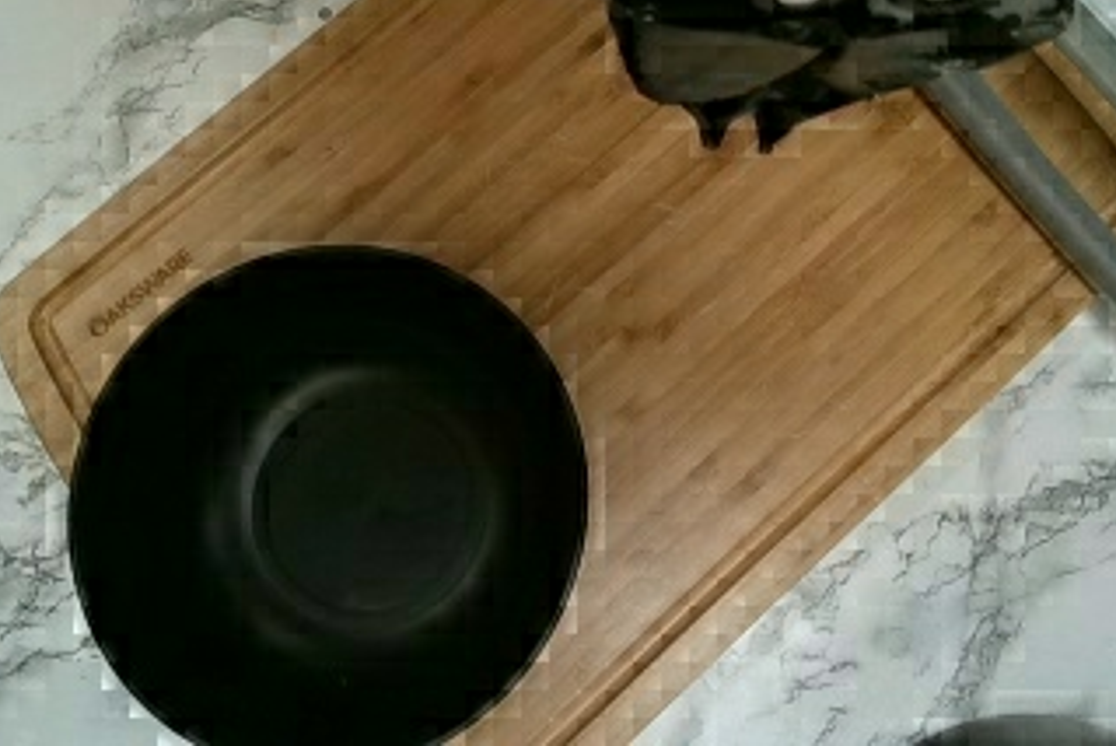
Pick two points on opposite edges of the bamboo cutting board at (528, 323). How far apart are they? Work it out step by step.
Physical size ≈ 29.4 cm
Opposite edges: (284, 65), (781, 591)
Size in the image = √((781 - 284)² + (591 - 65)²) = 724 px
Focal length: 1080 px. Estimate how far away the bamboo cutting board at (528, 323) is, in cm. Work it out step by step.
Distance = focal length × physical size / size in the image = 1080 × 29.4 / 724 = 43.9 cm
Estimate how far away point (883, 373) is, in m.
0.42
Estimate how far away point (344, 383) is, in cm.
42.0
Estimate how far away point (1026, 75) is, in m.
0.44
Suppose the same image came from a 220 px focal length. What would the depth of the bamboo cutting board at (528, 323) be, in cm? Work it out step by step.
Distance = focal length × physical size / size in the image = 220 × 29.4 / 724 = 8.9 cm
